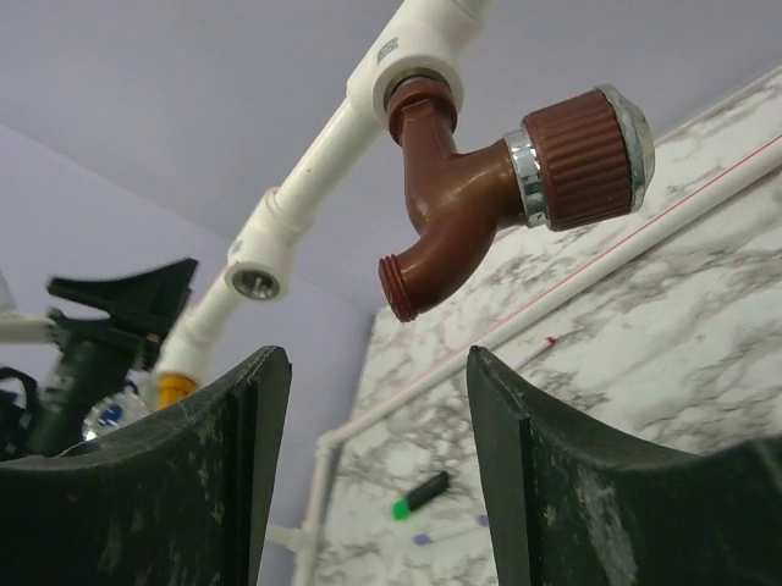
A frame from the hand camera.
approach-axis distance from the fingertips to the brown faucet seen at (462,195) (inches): 1.0
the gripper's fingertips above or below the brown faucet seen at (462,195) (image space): below
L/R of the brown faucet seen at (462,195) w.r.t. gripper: right
